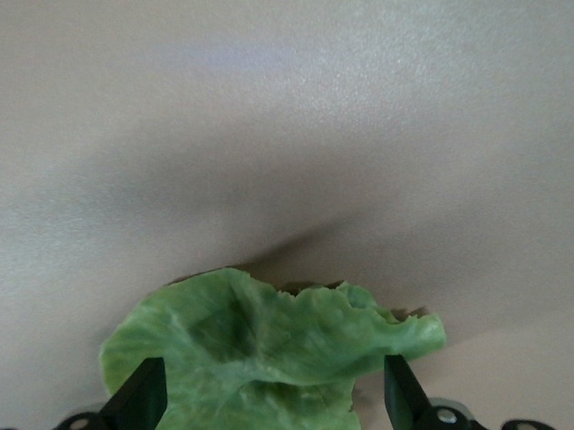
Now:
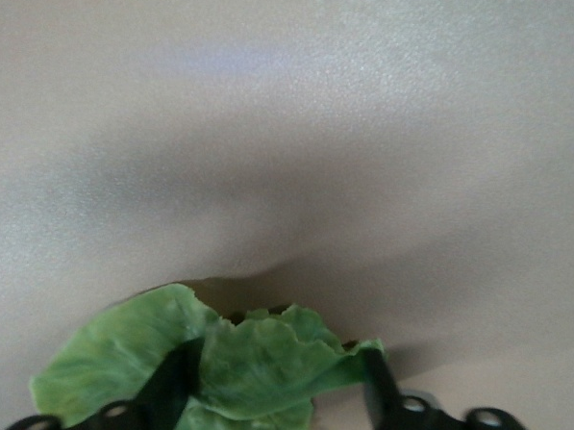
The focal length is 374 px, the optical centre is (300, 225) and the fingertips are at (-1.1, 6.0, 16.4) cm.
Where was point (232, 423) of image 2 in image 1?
[283, 395]
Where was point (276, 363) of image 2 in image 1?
[334, 332]
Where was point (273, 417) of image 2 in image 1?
[320, 388]
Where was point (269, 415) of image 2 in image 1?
[317, 386]
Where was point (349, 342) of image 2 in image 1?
[395, 311]
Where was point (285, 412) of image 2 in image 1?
[330, 384]
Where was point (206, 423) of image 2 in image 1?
[257, 398]
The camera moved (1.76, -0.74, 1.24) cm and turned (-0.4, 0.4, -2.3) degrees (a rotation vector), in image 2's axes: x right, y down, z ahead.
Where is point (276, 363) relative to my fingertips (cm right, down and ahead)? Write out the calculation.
Same point in image 1: (334, 332)
Lens distortion: small
Corrected for the turn = (334, 332) rotated by (0.4, -0.4, 2.3) degrees = (327, 330)
Parallax in x = 327 - 276 = 51 px
Pixels from centre = 327 - 300 = 27 px
Depth = (focal length * move right - pixels from centre * move ahead) / parallax = (374 * 1.76 - 27 * 1.24) / 51 = (658.24 - 33.48) / 51 = 624.76 / 51 = 12.3 cm
Right of the camera = (x - centre x) * depth / focal length = (276 - 300) * 12.3 / 374 = -0.8 cm
Down from the camera = (y - centre y) * depth / focal length = (363 - 225) * 12.3 / 374 = 4.5 cm
From the fingertips = (right, down, depth) - fingertips = (-0.8, 4.5, 12.3) - (-1.1, 6.0, 16.4) = (0.3, -1.5, -4.1) cm
Between the fingers? no
